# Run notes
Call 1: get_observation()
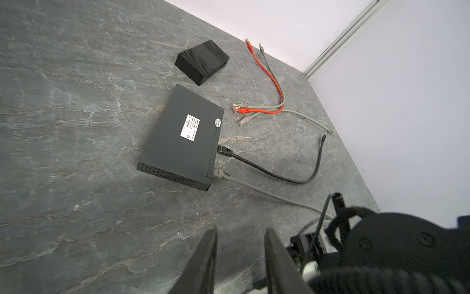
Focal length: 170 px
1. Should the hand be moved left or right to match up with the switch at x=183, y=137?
Left
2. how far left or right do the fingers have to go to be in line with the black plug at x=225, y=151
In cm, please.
Left by 1.9 centimetres
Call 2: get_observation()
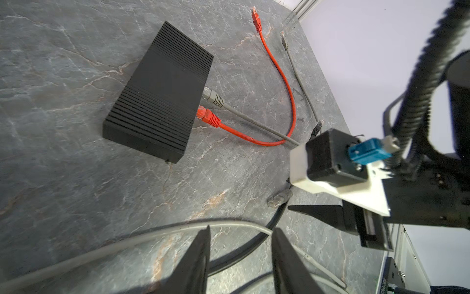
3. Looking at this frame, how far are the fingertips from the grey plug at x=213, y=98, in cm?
About 16.2 centimetres
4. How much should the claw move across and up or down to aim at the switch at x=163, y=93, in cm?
Left by 7.1 centimetres / up by 5.6 centimetres
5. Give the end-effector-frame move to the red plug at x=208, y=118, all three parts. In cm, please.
Left by 3.3 centimetres / up by 2.5 centimetres / forward by 12.9 centimetres
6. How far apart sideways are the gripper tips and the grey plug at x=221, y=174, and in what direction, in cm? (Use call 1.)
Left by 2.5 centimetres
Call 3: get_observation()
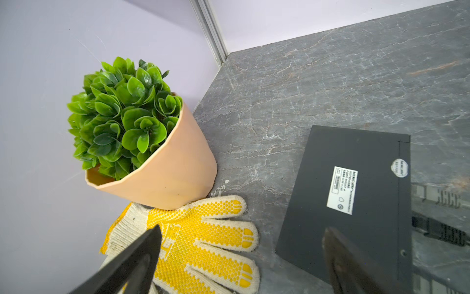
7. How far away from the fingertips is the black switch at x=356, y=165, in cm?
About 15.9 centimetres
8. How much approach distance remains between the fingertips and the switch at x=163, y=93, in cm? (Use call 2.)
About 10.6 centimetres
